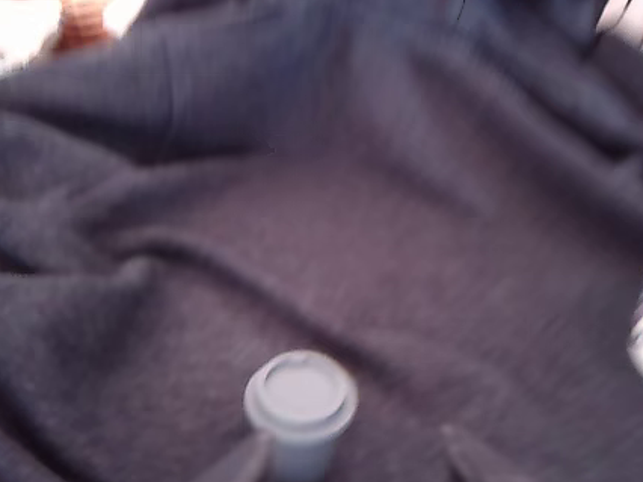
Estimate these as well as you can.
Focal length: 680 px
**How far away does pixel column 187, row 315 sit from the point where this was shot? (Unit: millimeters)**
297 millimeters

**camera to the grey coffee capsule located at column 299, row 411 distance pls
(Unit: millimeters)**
216 millimeters

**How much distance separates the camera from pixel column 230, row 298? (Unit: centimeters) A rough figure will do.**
31 centimeters

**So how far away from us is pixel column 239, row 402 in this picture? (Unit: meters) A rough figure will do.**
0.26 meters

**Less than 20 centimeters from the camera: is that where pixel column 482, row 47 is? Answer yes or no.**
no

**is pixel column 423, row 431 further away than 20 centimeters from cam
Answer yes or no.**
yes

